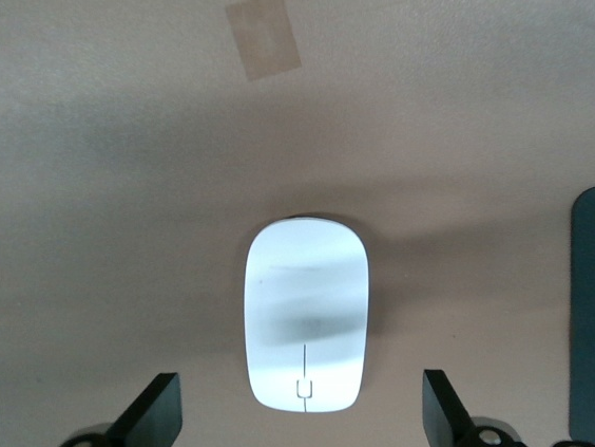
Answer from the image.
A grasp on the mouse at <306, 278> requires a jaw opening of about 59 millimeters.
